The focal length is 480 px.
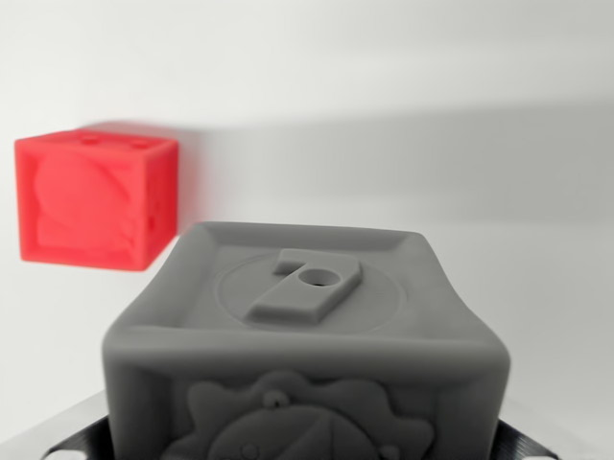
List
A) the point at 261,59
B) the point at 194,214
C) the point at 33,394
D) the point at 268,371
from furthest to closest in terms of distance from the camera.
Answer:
1. the point at 33,394
2. the point at 194,214
3. the point at 261,59
4. the point at 268,371

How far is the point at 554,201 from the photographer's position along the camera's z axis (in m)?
0.260

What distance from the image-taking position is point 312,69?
0.242 m

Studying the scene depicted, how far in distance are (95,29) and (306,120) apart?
0.110m

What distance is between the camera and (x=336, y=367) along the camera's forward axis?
0.069 m

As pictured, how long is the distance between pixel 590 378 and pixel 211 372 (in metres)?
0.291

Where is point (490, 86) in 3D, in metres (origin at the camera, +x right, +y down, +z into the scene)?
(0.088, -0.073, 0.244)

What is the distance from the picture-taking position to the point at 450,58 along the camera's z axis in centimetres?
24.0

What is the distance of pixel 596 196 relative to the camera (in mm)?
259

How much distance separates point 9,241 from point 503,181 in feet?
0.879

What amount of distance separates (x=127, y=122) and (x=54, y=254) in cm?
7.6

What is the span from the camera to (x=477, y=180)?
0.843ft

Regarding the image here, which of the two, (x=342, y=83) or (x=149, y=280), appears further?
(x=149, y=280)

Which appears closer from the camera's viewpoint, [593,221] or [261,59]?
[261,59]

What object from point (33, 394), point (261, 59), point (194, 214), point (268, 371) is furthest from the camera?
point (33, 394)

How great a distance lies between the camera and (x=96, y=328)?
0.924ft

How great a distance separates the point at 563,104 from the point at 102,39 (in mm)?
231

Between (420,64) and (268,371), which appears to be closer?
(268,371)

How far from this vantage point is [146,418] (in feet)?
0.237

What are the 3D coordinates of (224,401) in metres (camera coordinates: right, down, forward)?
(-0.013, 0.025, 0.071)

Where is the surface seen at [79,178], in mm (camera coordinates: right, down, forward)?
(-99, -22, 206)

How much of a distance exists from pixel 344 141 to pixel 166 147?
89 millimetres

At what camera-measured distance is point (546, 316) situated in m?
0.279
